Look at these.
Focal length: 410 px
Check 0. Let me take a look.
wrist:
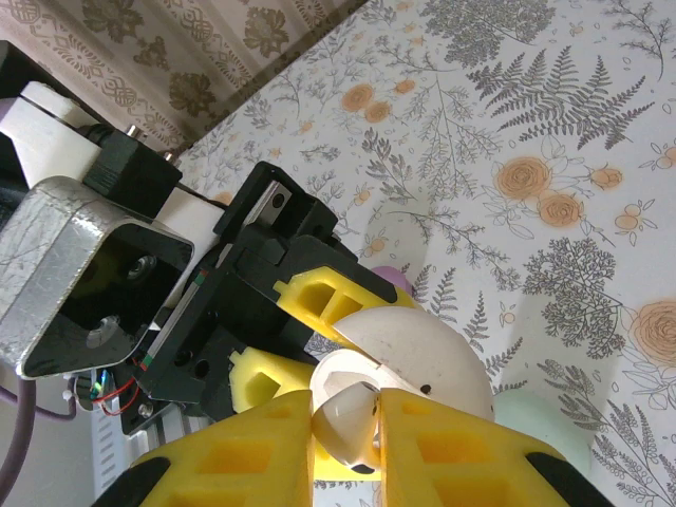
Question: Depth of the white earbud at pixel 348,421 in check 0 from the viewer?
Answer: Roughly 8.5 centimetres.

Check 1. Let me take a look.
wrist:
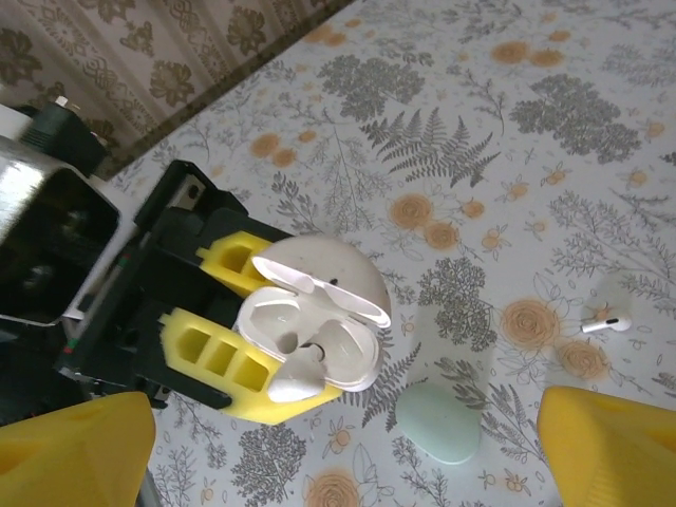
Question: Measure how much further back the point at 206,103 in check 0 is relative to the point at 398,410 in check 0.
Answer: The point at 206,103 in check 0 is farther by 54.7 centimetres.

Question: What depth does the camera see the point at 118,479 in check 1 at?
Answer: 8.1 centimetres, roughly.

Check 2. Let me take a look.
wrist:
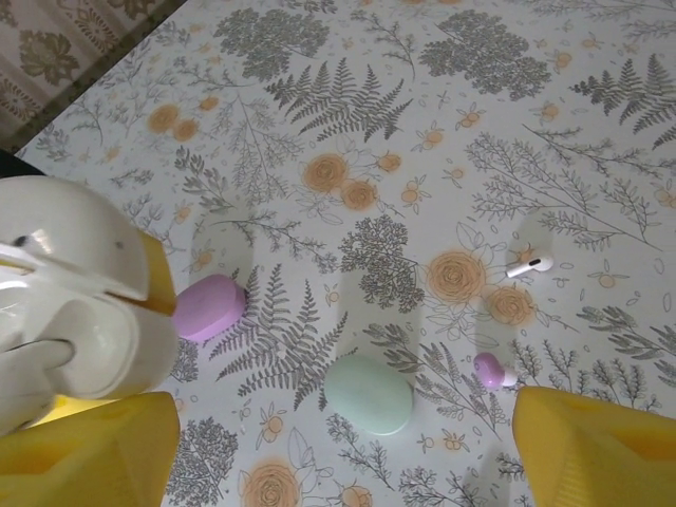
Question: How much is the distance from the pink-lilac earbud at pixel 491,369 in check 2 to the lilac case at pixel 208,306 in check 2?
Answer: 20.5 centimetres

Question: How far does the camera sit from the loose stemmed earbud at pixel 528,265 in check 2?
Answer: Depth: 27.8 centimetres.

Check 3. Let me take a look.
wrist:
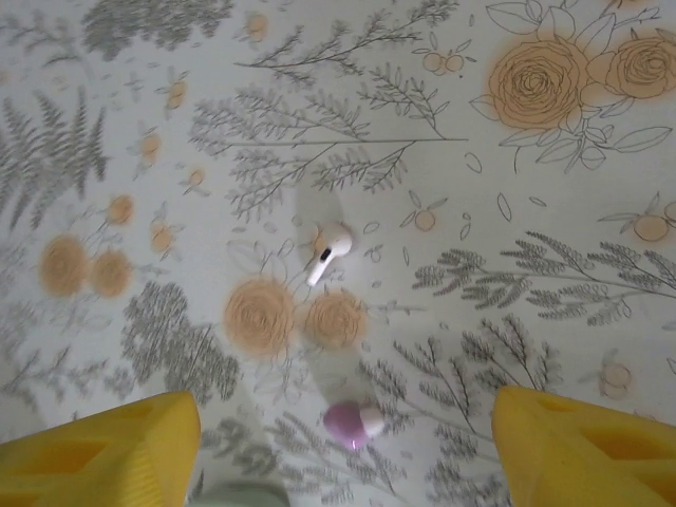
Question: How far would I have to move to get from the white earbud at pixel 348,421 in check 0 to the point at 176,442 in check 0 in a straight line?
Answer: Roughly 3.4 centimetres in a straight line.

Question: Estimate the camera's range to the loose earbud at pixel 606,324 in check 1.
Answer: Looks like 28.7 centimetres.

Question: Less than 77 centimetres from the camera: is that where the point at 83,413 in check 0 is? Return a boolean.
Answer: true

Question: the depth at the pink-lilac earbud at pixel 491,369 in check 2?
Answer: I'd say 25.6 centimetres.

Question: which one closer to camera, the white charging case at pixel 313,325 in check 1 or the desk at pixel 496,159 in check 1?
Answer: The white charging case, I think.

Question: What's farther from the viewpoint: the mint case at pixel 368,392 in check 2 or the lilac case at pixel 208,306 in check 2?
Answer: the lilac case

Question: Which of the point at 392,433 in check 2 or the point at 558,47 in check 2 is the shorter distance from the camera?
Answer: It looks like the point at 392,433 in check 2 is nearer.

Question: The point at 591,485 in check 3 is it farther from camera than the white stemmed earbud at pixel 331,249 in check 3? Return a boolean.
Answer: false

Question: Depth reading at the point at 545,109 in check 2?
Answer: It's about 33.9 centimetres away.

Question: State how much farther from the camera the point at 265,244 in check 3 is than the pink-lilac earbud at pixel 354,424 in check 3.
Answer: Around 3.7 centimetres deeper.

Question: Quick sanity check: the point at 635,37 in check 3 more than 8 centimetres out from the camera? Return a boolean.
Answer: true

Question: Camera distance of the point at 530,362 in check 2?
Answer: Maybe 26.5 centimetres.

